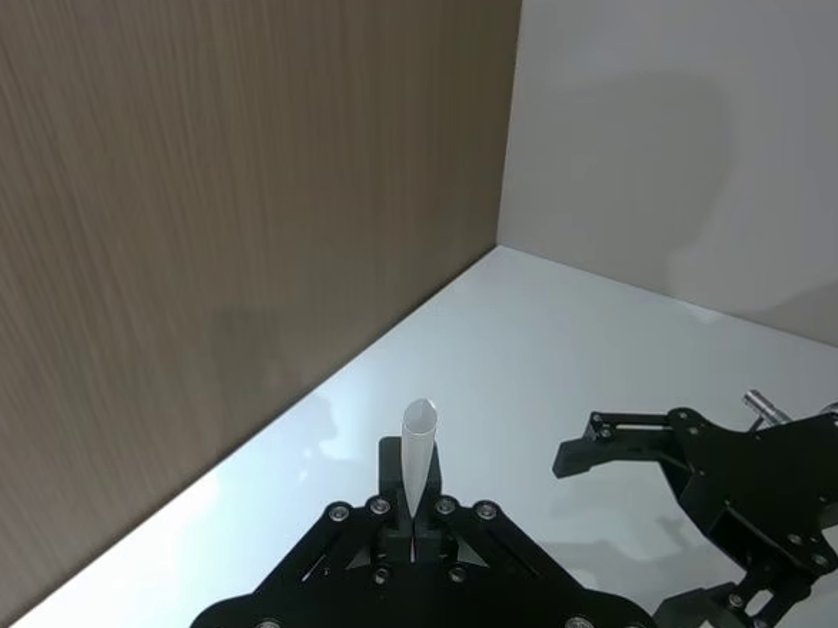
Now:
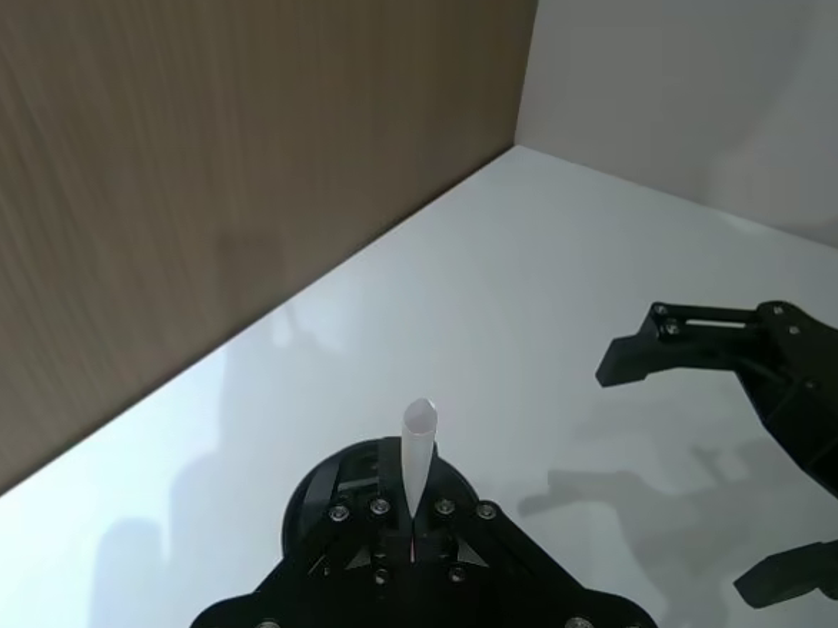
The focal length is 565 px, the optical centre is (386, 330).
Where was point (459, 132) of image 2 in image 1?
[448, 240]
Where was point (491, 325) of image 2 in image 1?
[481, 412]
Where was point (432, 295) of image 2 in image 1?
[429, 386]
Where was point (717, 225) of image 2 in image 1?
[681, 312]
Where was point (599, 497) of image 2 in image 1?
[580, 564]
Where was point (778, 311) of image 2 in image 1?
[683, 415]
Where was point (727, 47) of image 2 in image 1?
[669, 168]
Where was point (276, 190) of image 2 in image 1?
[293, 304]
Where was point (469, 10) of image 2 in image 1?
[451, 144]
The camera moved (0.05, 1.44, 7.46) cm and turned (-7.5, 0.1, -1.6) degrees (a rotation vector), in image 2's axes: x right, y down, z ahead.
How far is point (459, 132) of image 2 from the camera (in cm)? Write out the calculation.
Same point in image 1: (448, 240)
Lens distortion: small
Without the rotation = (448, 240) rotated by (7.5, -0.1, 1.6) degrees = (452, 164)
Shift in y = 164 - 132 = 32 px
Pixels from centre = 164 - 330 = -166 px
Depth = (focal length · move down - pixels from centre · move ahead) / shift = (565 · 1.44 - (-166) · 7.46) / 32 = (813.6 - (-1238.36)) / 32 = 2051.96 / 32 = 64.1 cm
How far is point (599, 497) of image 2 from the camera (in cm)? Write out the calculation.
Same point in image 1: (580, 564)
Lens distortion: small
Without the rotation = (580, 564) rotated by (7.5, -0.1, 1.6) degrees = (565, 486)
Shift in x = 565 - 599 = -34 px
Pixels from centre = 565 - 386 = 179 px
Depth = (focal length · move right - pixels from centre · move ahead) / shift = (565 · 0.05 - 179 · 7.46) / (-34) = (28.25 - 1335.34) / (-34) = -1307.09 / (-34) = 38.4 cm
